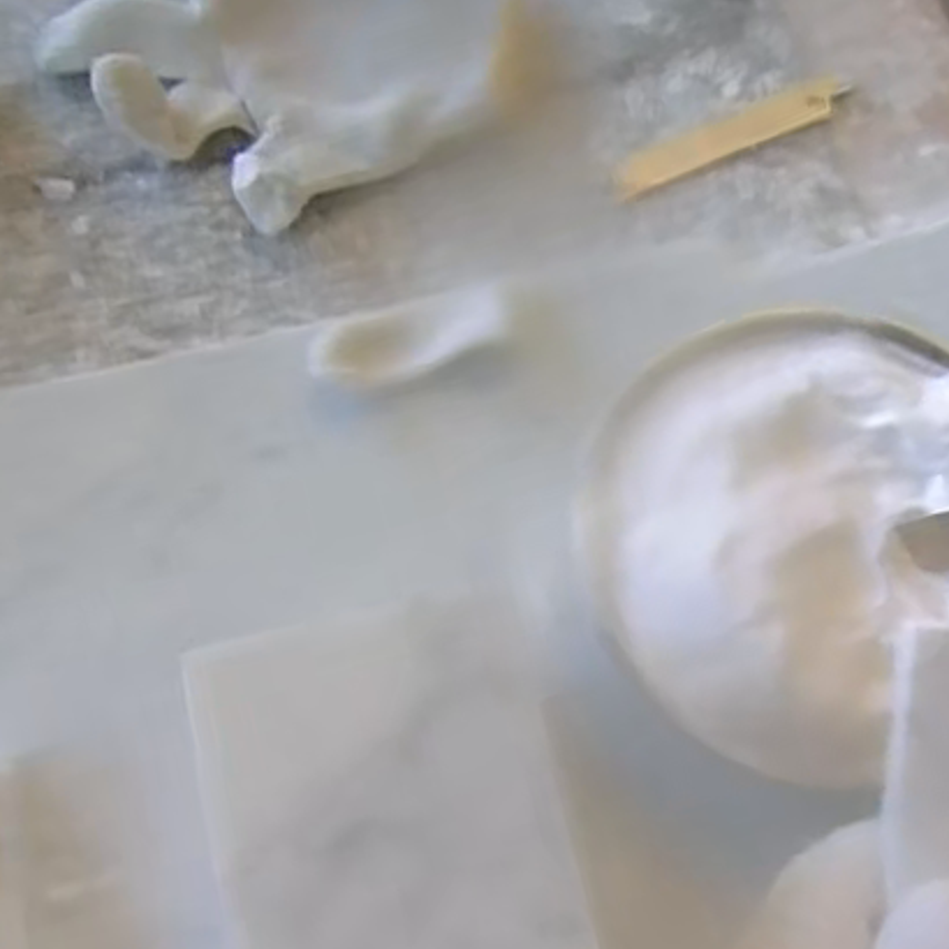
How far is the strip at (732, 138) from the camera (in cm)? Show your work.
Opposite edges: (614, 184), (848, 88)
Real span ≈ 9.6 cm
Apparent span = √((848 − 614)² + (184 − 88)²) = 253 px
Focal length ≈ 1310 px
Depth = focal length × real span ÷ apparent span = 1310 × 9.6 ÷ 253 = 49.7 cm
